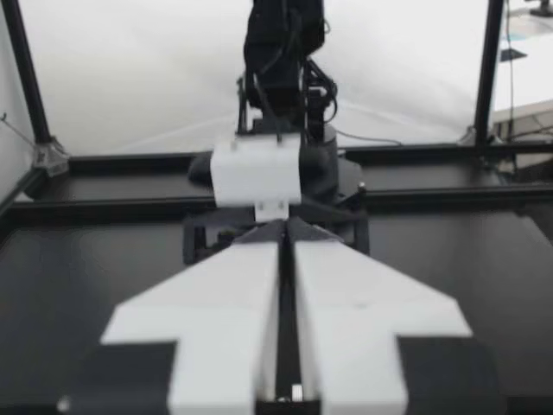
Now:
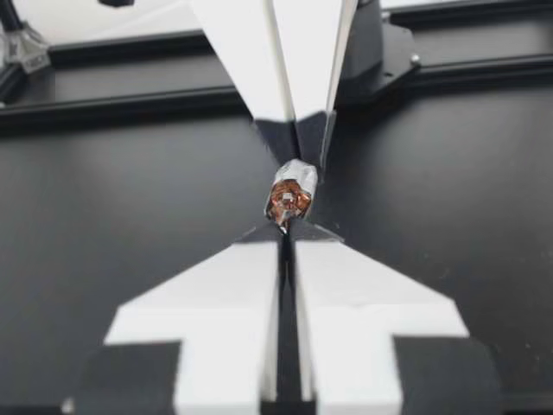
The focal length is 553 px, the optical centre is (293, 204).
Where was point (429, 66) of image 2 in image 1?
[372, 191]
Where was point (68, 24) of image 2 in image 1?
[86, 141]
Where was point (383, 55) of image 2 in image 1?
[338, 181]
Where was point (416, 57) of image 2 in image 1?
[362, 184]
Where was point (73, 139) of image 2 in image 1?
[90, 230]
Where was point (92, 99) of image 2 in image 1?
[108, 200]
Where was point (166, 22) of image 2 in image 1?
[166, 145]
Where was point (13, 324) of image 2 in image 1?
[45, 360]
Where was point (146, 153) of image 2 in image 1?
[150, 243]
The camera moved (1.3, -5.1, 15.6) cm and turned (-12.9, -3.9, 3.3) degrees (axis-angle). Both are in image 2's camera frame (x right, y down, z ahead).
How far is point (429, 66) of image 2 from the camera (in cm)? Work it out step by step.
In image 1: (372, 191)
Lens distortion: small
With the camera's turn undone = (372, 191) rotated by (12.9, 3.9, -3.3) degrees = (410, 57)
Parallax in x = 410 − 429 = -19 px
Pixels from centre = 410 − 293 = 117 px
Depth = (focal length × move right − pixels from centre × move ahead) ÷ parallax = (553 × 1.3 − 117 × 15.6) ÷ (-19) = (718.9 − 1825.2) ÷ (-19) = -1106.3 ÷ (-19) = 58.2 cm
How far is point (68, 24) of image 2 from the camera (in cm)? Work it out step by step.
In image 1: (86, 141)
Lens distortion: small
With the camera's turn undone = (86, 141) rotated by (12.9, 3.9, -3.3) degrees = (112, 24)
Parallax in x = 112 − 68 = 44 px
Pixels from centre = 112 − 293 = -181 px
Depth = (focal length × move right − pixels from centre × move ahead) ÷ parallax = (553 × 1.3 − (-181) × 15.6) ÷ 44 = (718.9 − (-2823.6)) ÷ 44 = 3542.5 ÷ 44 = 80.5 cm
